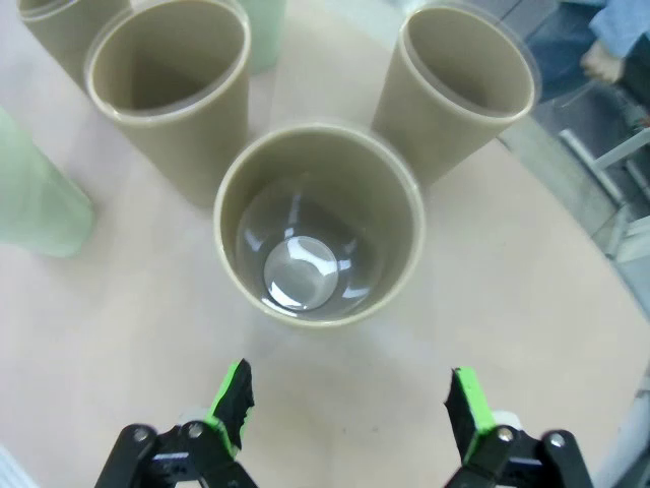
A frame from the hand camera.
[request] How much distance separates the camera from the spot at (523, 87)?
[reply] Maybe 18.5 centimetres.
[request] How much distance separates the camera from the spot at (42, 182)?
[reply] Maybe 18.8 centimetres.
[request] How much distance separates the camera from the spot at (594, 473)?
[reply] Maybe 29.8 centimetres.
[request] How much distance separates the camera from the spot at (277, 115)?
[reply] Maybe 32.2 centimetres.
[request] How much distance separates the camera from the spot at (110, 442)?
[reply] Maybe 25.4 centimetres.
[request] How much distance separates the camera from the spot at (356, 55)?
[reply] Maybe 34.9 centimetres.
